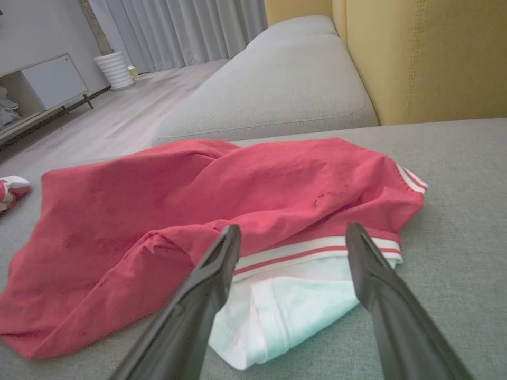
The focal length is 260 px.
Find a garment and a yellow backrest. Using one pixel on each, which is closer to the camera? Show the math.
Garment: at (188, 211), depth: about 22.3 cm
Yellow backrest: at (452, 53), depth: about 41.2 cm
Depths: 22.3 < 41.2
Closer to the camera: garment
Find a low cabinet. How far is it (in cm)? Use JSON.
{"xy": [54, 81], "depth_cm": 209.7}
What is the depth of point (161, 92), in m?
2.541
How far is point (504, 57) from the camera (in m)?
0.401
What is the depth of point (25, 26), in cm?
217.2
